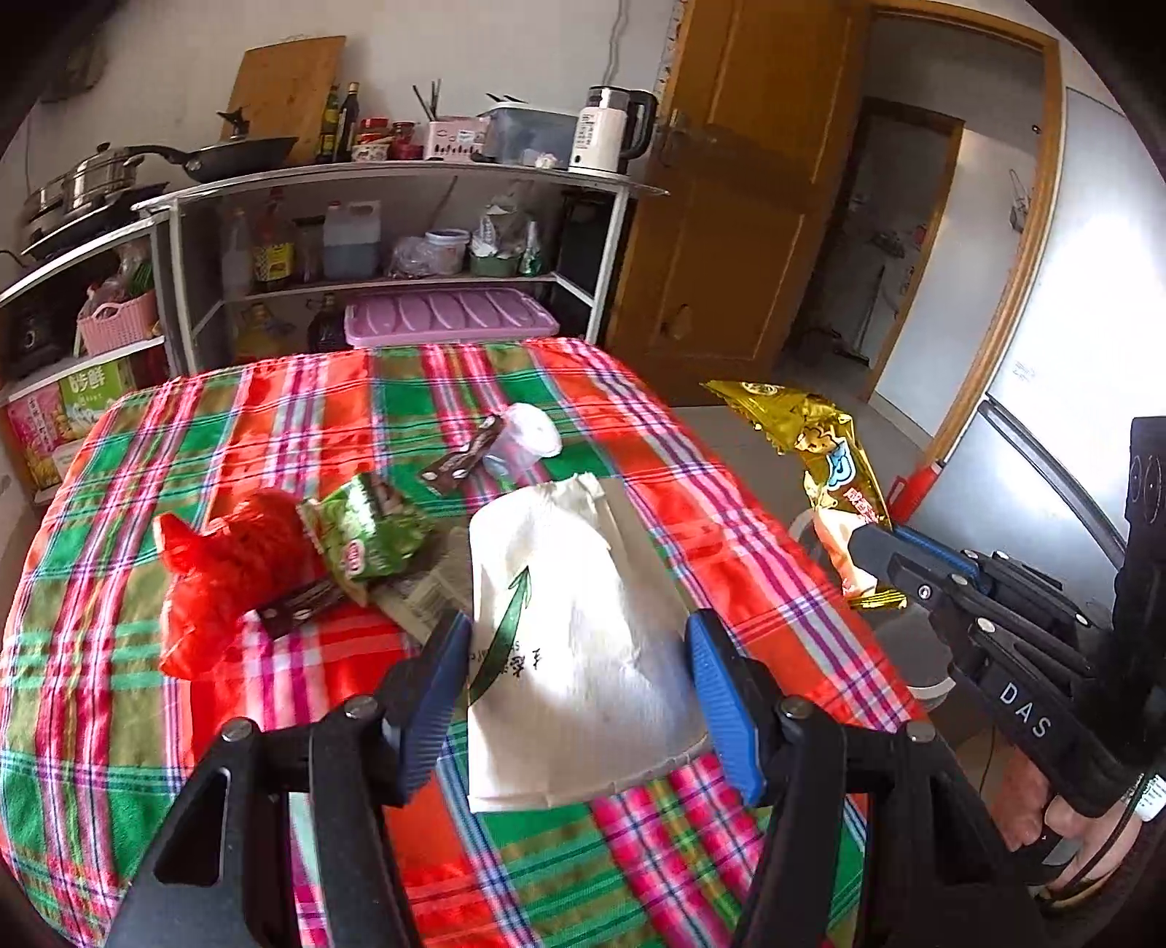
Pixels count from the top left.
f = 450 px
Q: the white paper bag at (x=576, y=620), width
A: Roughly 55 mm.
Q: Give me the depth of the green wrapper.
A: 194 mm or so.
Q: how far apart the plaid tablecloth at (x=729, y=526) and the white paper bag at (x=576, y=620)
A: Estimated: 227 mm.
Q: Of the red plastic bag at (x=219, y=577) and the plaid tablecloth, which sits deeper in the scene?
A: The plaid tablecloth lies farther out.
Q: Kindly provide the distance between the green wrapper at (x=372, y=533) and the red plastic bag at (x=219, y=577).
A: Best guess: 77 mm.
